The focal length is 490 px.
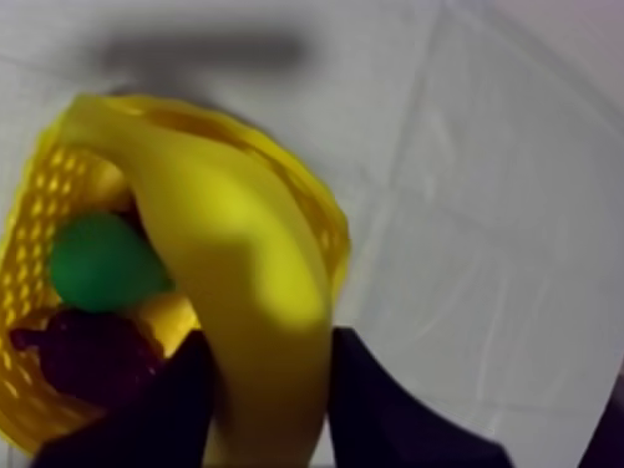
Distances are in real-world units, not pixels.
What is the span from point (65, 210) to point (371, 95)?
236mm

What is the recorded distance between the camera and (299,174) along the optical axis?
24.2cm

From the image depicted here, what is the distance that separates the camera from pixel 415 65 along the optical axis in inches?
14.61

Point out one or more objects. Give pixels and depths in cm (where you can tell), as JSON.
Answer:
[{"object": "dark red fruit", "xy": [94, 355], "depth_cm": 27.4}, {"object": "yellow basket", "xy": [20, 263], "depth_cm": 22.7}, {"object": "banana", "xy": [231, 249]}, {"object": "green pear", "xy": [99, 263], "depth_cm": 25.6}]

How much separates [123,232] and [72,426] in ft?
0.425

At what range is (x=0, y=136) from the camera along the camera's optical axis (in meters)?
0.272

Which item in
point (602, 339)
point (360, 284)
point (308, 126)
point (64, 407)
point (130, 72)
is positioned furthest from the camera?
point (602, 339)

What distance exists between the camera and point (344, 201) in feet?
1.204

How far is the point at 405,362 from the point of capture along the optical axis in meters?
0.412

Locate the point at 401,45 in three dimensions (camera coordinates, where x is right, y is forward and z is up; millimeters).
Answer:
(73, 365, 151)

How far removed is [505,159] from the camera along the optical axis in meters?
0.417

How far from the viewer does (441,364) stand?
0.427 meters

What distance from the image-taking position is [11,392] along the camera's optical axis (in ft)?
0.763

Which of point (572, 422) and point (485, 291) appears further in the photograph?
point (572, 422)

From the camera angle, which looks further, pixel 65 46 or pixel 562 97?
pixel 562 97

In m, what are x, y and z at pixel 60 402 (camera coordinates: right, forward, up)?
(-0.162, 0.269, -0.110)

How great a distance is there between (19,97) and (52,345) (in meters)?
0.166

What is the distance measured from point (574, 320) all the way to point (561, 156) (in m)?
0.191
